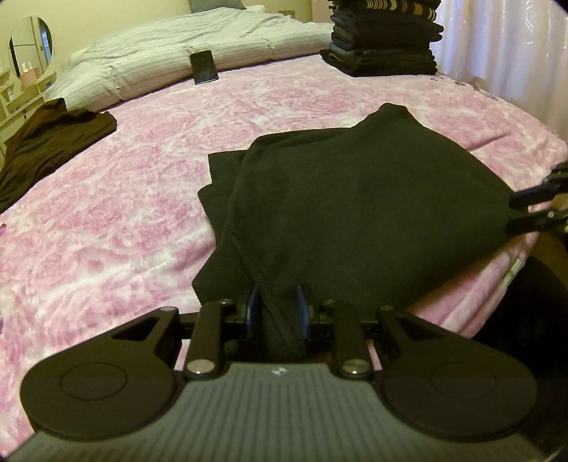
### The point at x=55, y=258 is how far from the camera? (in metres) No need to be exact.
0.25 metres

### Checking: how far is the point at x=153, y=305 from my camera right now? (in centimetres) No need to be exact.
20 centimetres

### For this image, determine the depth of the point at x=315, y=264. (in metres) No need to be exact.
0.18 metres

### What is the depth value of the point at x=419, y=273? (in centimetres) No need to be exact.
16 centimetres

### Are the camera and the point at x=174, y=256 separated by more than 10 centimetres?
yes

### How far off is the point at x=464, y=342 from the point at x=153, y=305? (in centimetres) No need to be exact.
22 centimetres

